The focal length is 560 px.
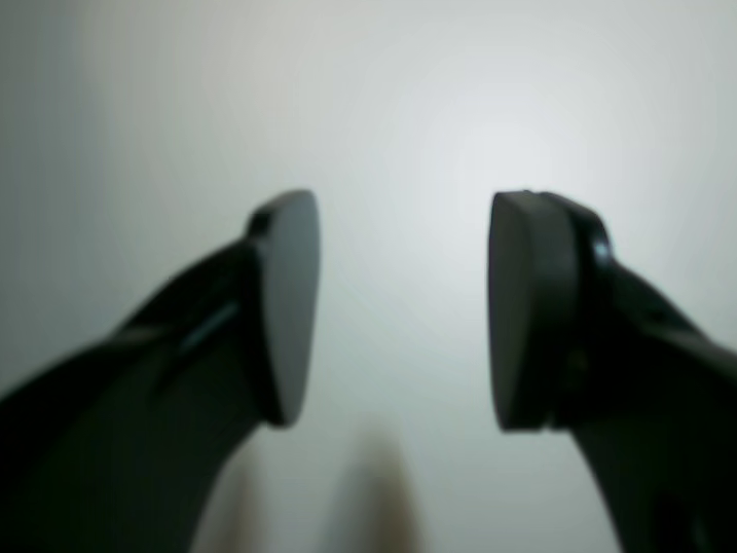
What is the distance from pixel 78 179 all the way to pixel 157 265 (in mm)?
52

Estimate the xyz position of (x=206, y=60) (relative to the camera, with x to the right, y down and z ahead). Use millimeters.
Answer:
(-70, -94, 244)

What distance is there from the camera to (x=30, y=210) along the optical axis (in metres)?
0.233

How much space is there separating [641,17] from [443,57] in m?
0.091

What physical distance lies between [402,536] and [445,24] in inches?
8.15

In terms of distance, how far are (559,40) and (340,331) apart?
15.7 centimetres

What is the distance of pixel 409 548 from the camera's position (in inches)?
7.56

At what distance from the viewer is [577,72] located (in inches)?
9.10

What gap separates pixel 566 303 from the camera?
82 millimetres

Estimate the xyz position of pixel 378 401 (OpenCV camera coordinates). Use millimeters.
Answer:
(4, 45, 205)

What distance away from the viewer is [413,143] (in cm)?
22.8

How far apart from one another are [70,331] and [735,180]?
267mm

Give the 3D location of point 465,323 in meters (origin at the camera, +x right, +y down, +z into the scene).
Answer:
(0.037, 0.018, 0.210)

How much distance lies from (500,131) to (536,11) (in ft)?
0.203

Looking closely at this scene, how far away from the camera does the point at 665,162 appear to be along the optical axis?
218 mm

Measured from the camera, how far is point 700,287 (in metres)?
0.205

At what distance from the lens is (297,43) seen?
243 mm

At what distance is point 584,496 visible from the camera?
19.2cm
